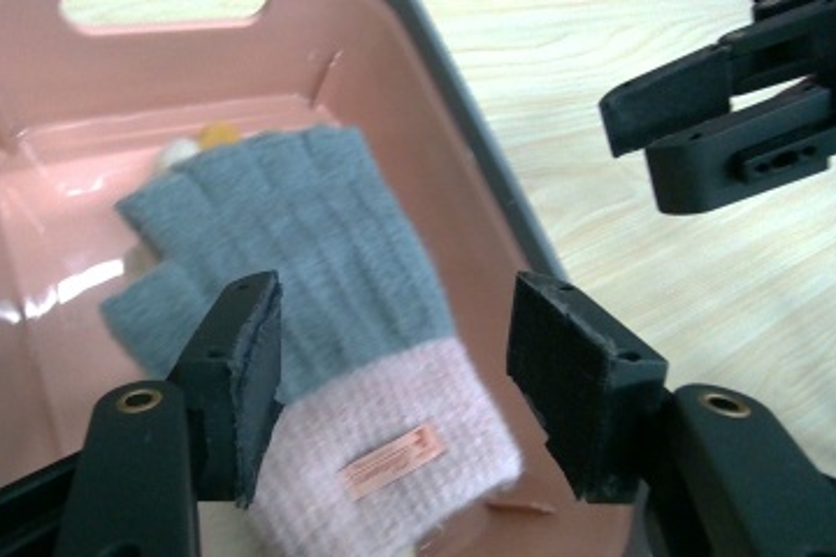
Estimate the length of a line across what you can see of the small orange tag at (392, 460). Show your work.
Real span ≈ 3.2 cm
Edge pixels: (346, 486), (438, 436)
Apparent span = sqrt((438 - 346)^2 + (486 - 436)^2) = 105 px
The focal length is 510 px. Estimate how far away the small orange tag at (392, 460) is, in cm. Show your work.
Distance = focal length * real span / apparent span = 510 * 3.2 / 105 = 15.5 cm
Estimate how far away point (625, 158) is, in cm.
37.1
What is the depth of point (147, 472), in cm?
5.5
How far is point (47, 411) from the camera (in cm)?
19.7
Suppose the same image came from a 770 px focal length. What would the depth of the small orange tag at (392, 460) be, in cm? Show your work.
Distance = focal length * real span / apparent span = 770 * 3.2 / 105 = 23.5 cm
